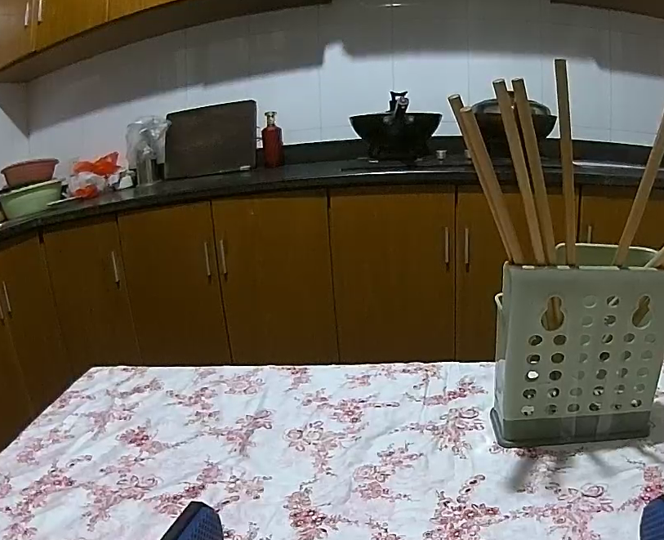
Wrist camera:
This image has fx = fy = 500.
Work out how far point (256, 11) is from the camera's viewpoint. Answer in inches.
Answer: about 77.0 in
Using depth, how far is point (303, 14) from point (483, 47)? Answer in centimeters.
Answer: about 75.1 cm
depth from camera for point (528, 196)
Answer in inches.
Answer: about 11.3 in
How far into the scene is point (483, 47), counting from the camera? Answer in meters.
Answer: about 1.854 m
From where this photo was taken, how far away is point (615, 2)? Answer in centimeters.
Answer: about 161.1 cm
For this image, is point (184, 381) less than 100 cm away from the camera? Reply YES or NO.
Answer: YES
